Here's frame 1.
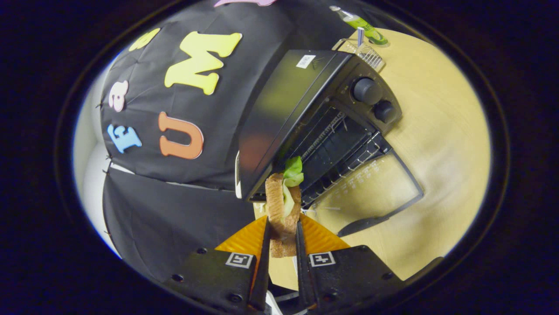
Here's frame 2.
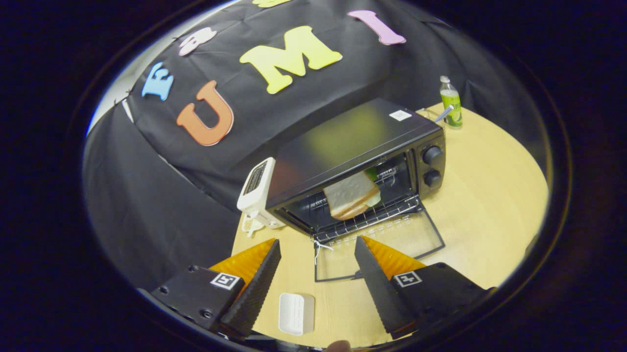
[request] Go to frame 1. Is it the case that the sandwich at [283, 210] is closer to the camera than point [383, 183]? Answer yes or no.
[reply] yes
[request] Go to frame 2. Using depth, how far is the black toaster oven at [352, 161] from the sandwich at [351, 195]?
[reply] Looks like 9.4 centimetres.
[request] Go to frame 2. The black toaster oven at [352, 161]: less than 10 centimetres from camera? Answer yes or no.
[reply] no
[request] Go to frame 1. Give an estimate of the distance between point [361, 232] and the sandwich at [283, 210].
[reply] The distance is about 23.2 centimetres.
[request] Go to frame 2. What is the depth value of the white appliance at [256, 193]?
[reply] It's roughly 38.1 centimetres from the lens.
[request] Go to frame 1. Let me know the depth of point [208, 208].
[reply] 78.1 centimetres or so.
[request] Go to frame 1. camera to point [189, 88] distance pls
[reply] About 44.5 centimetres.
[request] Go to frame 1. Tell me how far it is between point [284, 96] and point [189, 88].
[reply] The distance is about 55.4 centimetres.
